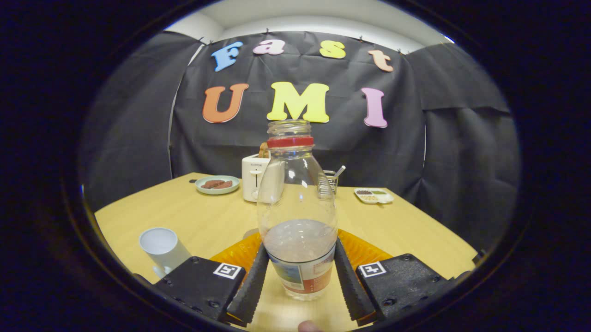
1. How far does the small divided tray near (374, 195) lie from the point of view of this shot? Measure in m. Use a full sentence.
In this image, the depth of the small divided tray near (374, 195) is roughly 0.560 meters.
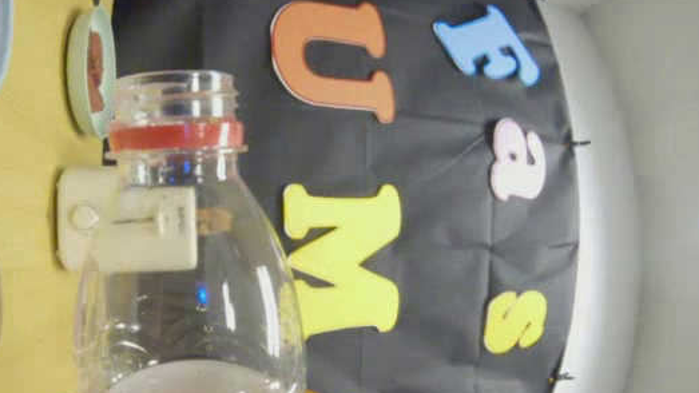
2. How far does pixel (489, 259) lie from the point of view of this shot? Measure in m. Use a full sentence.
In this image, the depth of pixel (489, 259) is roughly 1.139 meters.
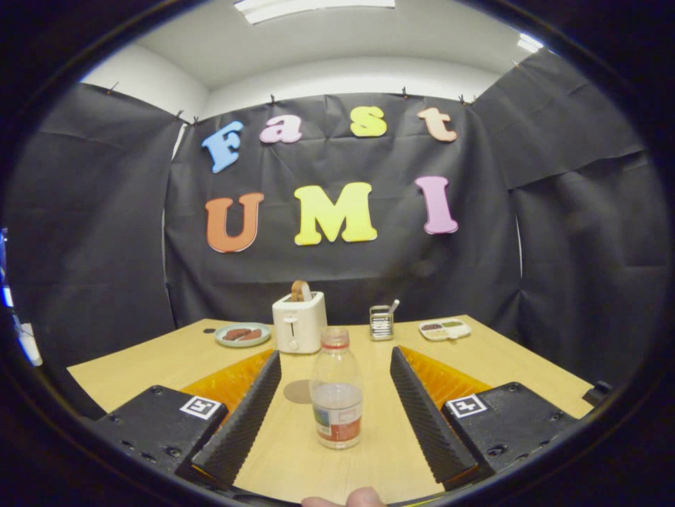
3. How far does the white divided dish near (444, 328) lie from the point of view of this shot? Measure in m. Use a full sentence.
In this image, the depth of the white divided dish near (444, 328) is roughly 0.631 meters.
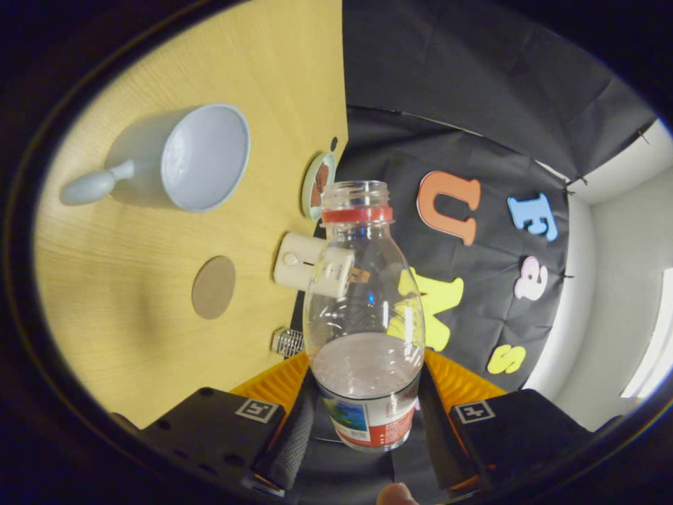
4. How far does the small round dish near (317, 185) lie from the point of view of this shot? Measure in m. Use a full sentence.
In this image, the depth of the small round dish near (317, 185) is roughly 0.565 meters.
